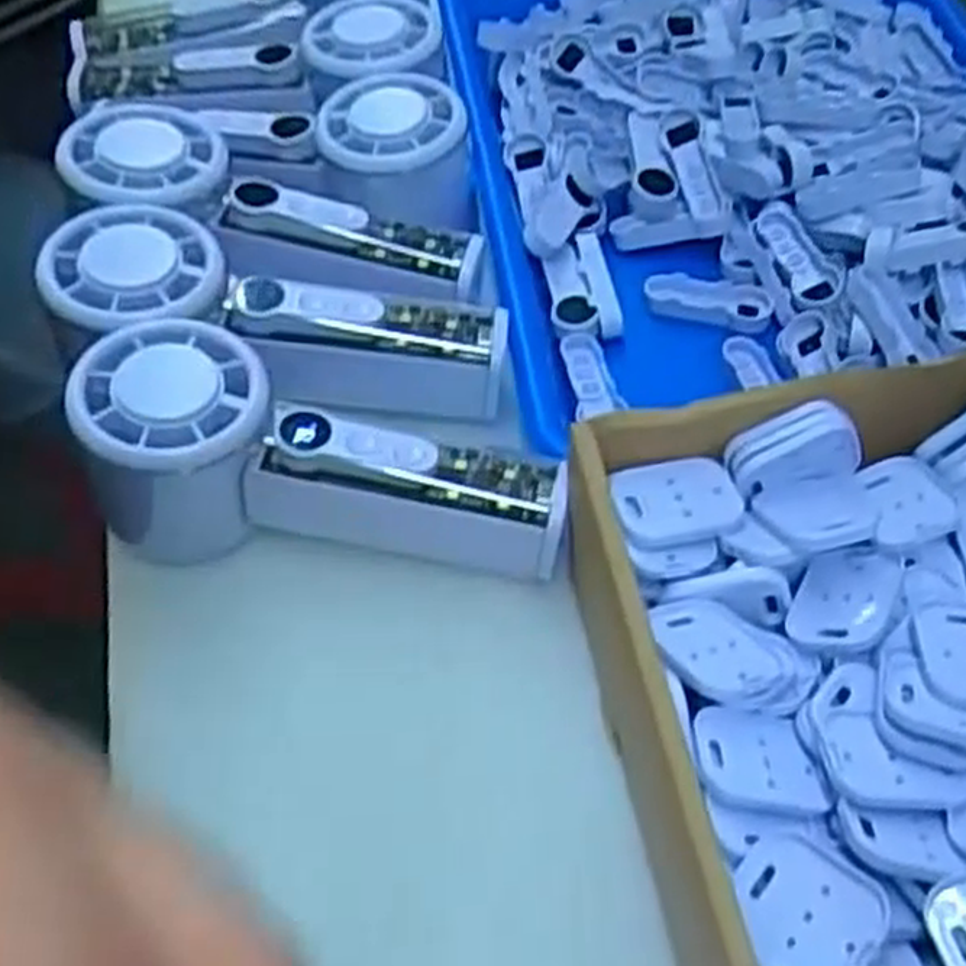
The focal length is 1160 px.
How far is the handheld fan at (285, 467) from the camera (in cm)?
36.8
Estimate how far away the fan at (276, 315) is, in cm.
39.7
